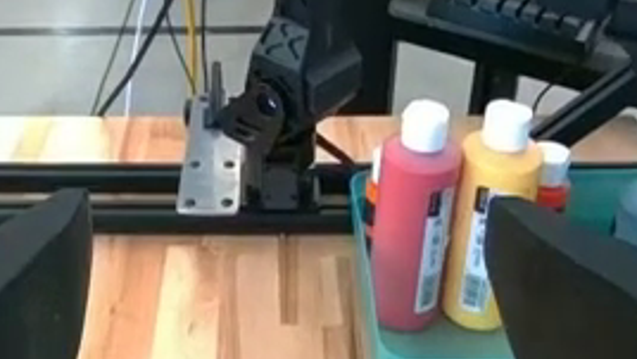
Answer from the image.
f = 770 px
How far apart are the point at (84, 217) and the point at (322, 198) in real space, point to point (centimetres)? 54.9 centimetres
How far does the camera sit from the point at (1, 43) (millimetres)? 2629 millimetres
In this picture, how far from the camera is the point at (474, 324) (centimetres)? 55.8 centimetres
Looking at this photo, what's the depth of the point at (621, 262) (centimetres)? 8.9 centimetres
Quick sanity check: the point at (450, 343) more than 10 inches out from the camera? yes
